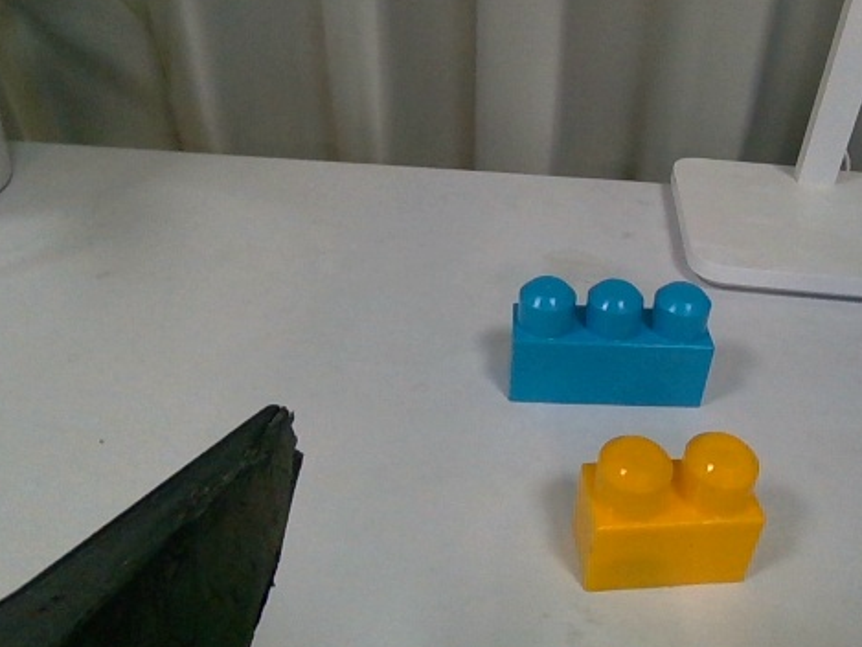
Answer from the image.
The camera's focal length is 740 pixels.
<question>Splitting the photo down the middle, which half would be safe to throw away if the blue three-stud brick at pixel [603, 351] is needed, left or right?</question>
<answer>Left</answer>
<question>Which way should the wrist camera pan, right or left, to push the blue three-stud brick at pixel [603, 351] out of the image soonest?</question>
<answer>Left</answer>
